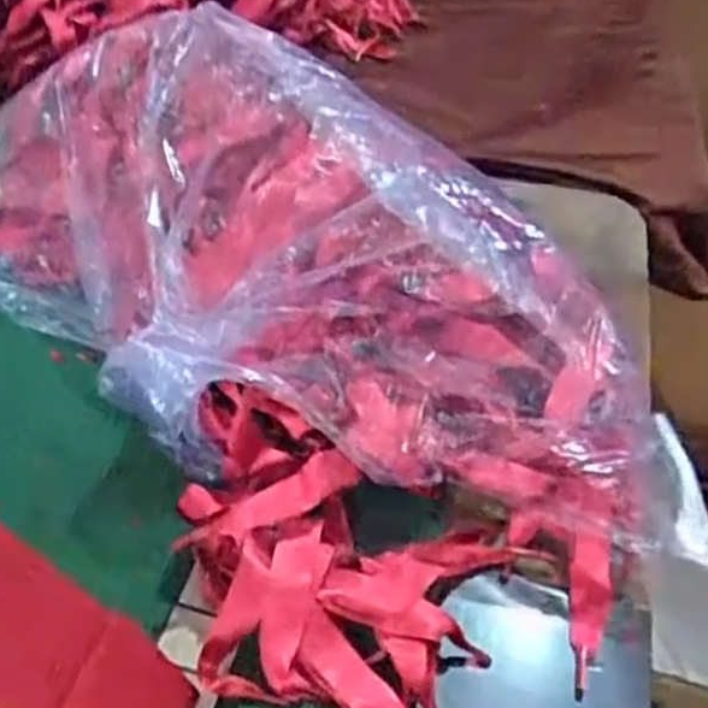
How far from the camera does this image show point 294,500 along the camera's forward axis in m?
0.450

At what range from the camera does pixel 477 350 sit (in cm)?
52.3

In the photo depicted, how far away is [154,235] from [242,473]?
0.533ft

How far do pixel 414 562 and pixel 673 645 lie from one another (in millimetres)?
441

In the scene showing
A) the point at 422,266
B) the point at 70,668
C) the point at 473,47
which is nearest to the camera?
the point at 70,668

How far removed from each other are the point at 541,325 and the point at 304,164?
182 millimetres

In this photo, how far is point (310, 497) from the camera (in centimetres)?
45.4

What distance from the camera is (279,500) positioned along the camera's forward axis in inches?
17.70

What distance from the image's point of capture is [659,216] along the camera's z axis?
27.62 inches

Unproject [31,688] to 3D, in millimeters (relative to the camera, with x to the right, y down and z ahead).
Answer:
(-138, 143, 389)

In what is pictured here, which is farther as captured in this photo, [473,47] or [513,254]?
[473,47]

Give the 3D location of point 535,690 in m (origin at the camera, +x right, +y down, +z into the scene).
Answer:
(0.092, 0.171, 0.477)

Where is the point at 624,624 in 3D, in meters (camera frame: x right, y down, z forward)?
(0.136, 0.136, 0.473)

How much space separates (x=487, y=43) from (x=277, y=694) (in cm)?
78.2

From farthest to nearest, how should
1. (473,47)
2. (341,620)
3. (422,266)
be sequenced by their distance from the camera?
(473,47), (422,266), (341,620)

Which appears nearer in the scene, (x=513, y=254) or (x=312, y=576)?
(x=312, y=576)

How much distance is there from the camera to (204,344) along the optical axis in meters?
0.464

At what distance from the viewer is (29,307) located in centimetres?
61.3

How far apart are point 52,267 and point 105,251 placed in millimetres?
62

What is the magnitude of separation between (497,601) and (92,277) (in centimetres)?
31.6

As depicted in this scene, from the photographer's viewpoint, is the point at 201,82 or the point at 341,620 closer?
the point at 341,620

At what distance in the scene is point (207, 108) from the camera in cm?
54.4

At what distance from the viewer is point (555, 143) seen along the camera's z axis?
3.911 ft
